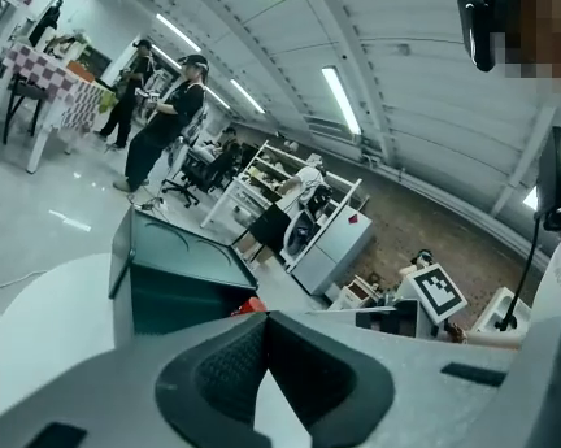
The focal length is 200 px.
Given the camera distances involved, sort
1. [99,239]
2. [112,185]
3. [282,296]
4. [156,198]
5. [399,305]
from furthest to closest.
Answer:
[282,296], [156,198], [112,185], [99,239], [399,305]

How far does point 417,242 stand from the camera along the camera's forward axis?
9.734 ft

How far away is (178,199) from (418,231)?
12.801ft

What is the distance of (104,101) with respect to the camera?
193.9 cm

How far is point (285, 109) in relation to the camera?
4.252 metres

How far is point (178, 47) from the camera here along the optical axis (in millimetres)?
3526

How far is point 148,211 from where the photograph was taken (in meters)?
1.762

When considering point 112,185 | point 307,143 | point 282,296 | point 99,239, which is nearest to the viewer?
point 99,239

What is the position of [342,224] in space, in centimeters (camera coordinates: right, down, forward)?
(101.9, 0.4, 318.4)

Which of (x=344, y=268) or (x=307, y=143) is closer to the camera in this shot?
(x=344, y=268)

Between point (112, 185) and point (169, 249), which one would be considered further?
point (112, 185)

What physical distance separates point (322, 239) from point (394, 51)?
2.796 m

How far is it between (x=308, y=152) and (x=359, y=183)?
1.908 m

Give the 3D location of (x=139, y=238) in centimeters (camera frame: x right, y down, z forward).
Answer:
(-20.9, 2.3, 25.0)

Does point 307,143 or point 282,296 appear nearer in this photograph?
point 282,296

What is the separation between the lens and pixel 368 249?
11.183 ft

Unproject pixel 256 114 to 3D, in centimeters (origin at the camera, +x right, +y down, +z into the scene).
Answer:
(-59.2, -283.6, 462.2)

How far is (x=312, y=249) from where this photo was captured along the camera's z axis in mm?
3338

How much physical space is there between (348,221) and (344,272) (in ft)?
3.233

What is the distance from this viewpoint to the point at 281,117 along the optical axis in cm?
452.2

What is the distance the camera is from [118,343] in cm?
15.5

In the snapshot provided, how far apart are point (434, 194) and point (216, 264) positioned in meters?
3.649

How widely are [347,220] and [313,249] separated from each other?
2.465 ft
